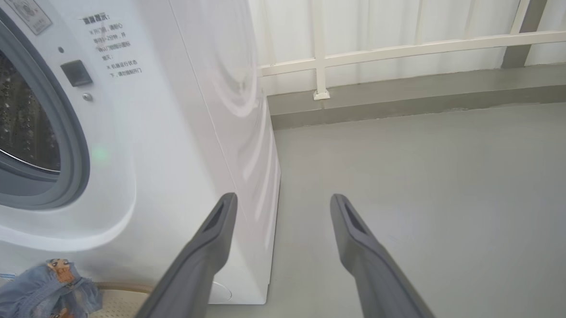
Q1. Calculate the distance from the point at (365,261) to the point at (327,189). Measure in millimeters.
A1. 673 millimeters

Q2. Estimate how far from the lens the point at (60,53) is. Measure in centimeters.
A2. 21.4 centimeters

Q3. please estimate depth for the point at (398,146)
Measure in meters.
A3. 0.864 meters

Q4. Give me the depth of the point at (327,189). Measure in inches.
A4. 28.9 inches

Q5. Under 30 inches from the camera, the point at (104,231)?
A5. yep

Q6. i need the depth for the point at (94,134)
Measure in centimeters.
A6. 26.2 centimeters

